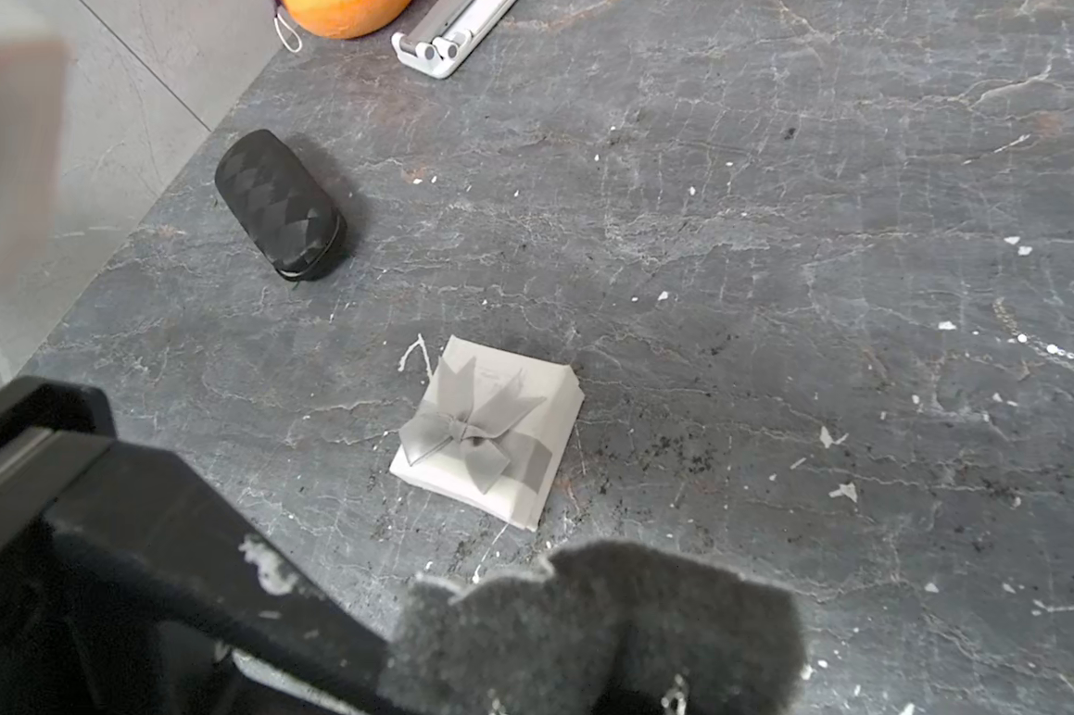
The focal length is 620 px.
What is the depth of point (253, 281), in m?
0.459
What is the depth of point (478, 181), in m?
0.428
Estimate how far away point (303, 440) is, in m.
0.381
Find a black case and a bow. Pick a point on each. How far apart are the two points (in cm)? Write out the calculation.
Black case: at (280, 206), depth ≈ 42.5 cm
Bow: at (453, 426), depth ≈ 30.2 cm
Offset across the image ≈ 19.1 cm
Depth offset = 42.5 - 30.2 = 12.3 cm
Total distance = √(offset across the image² + depth offset²) = √(19.1² + 12.3²) = 22.7 cm
